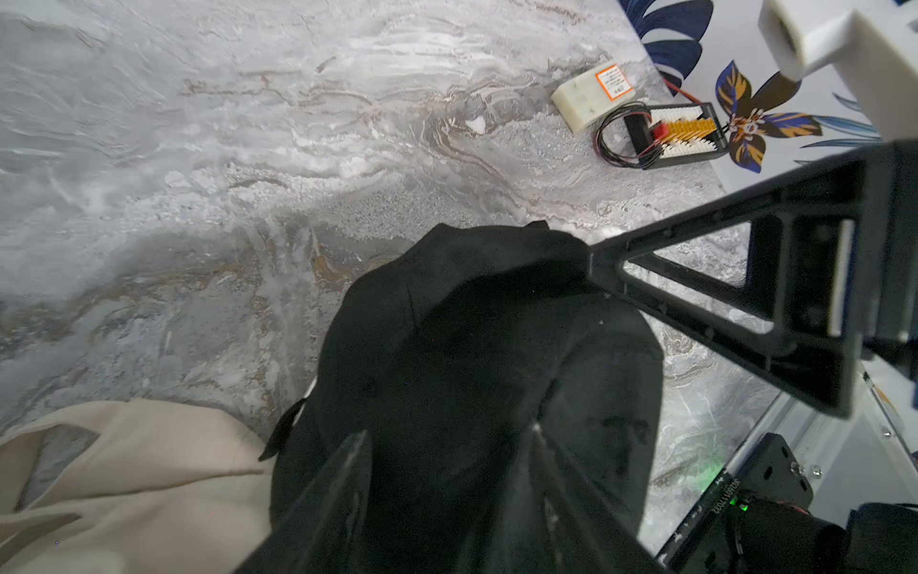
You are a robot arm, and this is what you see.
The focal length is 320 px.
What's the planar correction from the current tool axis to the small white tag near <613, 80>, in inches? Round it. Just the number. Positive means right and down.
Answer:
[7, -4]
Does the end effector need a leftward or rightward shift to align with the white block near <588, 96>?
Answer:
right
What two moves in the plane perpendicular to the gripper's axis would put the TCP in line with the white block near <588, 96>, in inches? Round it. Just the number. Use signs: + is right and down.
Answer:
[6, -4]
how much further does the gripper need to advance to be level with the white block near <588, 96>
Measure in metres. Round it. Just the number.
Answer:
0.33
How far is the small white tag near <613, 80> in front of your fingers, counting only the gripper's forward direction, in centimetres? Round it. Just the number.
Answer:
36
